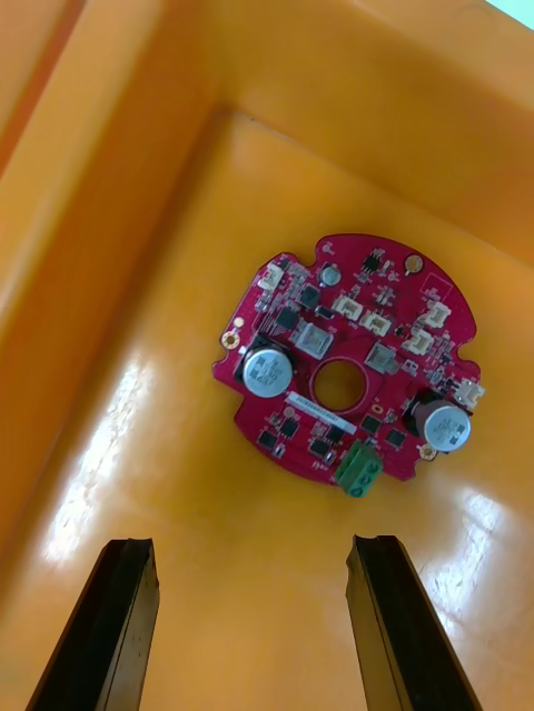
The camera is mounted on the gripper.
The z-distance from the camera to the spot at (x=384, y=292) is 0.151 m.
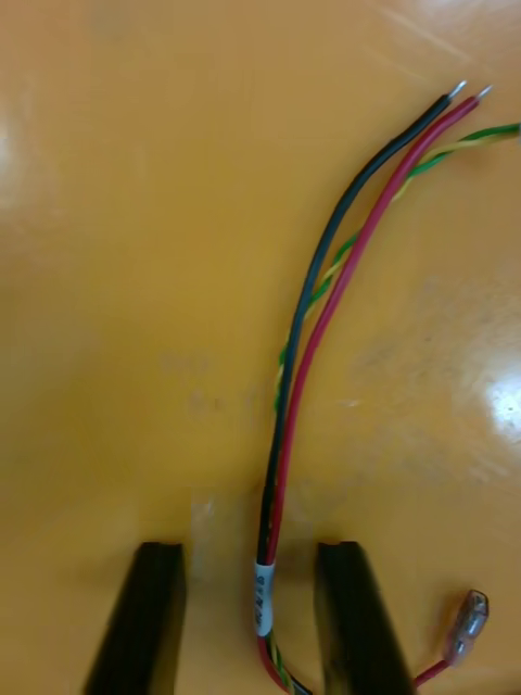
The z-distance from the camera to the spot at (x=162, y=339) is 0.080 m.
